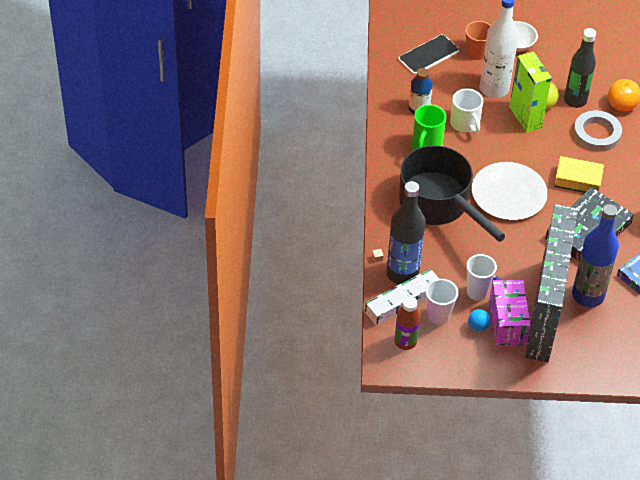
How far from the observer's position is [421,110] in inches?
154.66

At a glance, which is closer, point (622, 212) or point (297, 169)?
point (622, 212)

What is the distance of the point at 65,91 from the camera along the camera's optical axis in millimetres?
4849

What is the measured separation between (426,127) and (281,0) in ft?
5.74

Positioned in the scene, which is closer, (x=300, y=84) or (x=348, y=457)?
(x=348, y=457)

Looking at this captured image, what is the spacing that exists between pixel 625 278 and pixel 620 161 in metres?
0.37

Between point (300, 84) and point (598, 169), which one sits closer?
point (598, 169)

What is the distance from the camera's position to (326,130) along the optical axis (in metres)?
5.13

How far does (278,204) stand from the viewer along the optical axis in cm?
493.6

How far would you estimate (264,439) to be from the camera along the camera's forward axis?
4.41 metres

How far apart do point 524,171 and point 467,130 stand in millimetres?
188

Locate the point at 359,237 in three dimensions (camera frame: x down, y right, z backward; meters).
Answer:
(-0.007, 0.118, -4.864)

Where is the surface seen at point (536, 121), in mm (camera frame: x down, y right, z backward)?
(-292, 533, -3999)

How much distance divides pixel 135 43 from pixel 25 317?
0.87m

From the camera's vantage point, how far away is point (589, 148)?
3986 millimetres

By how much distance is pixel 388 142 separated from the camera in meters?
3.99

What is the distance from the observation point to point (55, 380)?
14.812 feet
